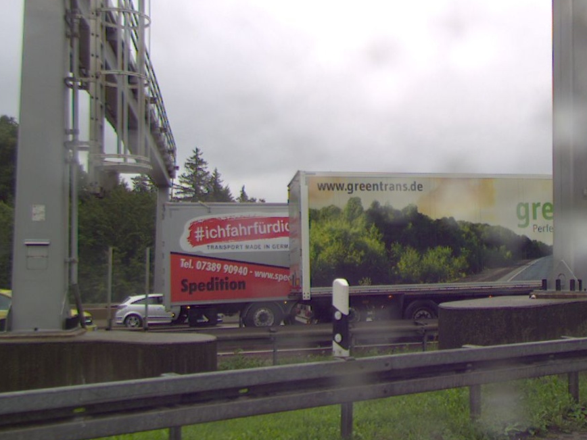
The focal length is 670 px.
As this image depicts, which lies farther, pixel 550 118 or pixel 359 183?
pixel 359 183

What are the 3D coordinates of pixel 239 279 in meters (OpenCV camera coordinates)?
(-1.52, 1.68, 19.99)

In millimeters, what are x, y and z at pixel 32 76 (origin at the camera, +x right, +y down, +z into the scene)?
(-3417, -1829, 9556)

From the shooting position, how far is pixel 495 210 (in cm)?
1635

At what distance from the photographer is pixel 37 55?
9.59 m

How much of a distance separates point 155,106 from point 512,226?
12900 mm

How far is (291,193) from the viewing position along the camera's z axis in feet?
51.8

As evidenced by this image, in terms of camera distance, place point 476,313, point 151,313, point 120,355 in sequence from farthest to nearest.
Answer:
point 151,313 > point 120,355 > point 476,313

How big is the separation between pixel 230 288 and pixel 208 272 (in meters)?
0.76

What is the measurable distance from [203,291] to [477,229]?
8199mm

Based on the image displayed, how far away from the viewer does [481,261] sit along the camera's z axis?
16.2 meters

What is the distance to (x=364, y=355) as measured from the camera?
1164 cm

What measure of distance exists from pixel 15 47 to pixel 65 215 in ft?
7.43

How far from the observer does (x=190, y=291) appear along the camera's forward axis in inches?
778

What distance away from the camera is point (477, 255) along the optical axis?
1620 cm

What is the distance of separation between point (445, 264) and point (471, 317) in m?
8.44

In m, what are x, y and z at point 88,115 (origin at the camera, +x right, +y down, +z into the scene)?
(-2.73, -1.35, 9.61)

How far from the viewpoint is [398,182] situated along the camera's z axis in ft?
52.8

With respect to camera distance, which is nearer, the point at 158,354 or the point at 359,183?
the point at 158,354

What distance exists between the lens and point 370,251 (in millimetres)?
15900

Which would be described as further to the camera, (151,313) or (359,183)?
(151,313)

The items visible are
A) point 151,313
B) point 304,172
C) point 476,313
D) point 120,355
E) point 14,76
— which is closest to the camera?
point 476,313

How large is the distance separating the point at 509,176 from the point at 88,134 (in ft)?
35.2
